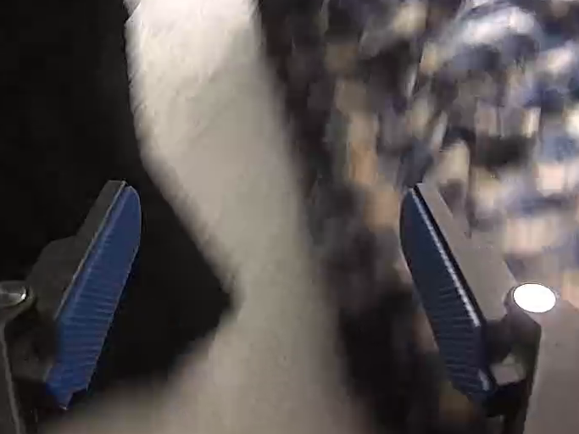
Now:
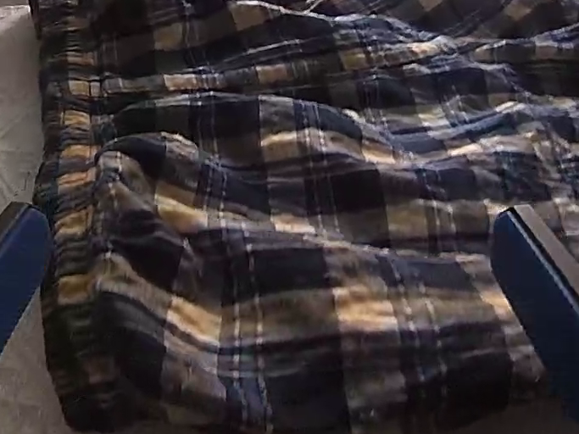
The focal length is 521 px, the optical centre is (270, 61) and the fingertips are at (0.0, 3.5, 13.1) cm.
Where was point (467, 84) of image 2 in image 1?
out of view
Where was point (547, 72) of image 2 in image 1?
out of view
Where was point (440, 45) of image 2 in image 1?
[575, 49]
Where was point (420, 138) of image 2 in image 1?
[574, 137]
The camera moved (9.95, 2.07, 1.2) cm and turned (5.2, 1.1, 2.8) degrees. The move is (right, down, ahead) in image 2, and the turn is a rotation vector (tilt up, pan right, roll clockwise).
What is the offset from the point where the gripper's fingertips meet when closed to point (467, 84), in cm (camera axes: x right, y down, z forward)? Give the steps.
Same point in image 1: out of view, so can't triangulate
Depth by eye ≈ 29.0 cm
Right of the camera ≈ 11.5 cm
Down from the camera ≈ 1.3 cm
Offset = (right, down, depth) − fingertips = (11.5, 1.3, 29.0) − (0.0, 3.5, 13.1) = (11.5, -2.2, 15.9) cm
If I closed now, would that point be between the fingertips? no
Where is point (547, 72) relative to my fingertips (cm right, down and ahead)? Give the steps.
Same point in image 1: out of view, so can't triangulate
Depth by eye ≈ 30.5 cm
Right of the camera ≈ 18.0 cm
Down from the camera ≈ 0.7 cm
Offset = (right, down, depth) − fingertips = (18.0, 0.7, 30.5) − (0.0, 3.5, 13.1) = (18.0, -2.8, 17.4) cm
If I closed now, would that point be between the fingertips? no
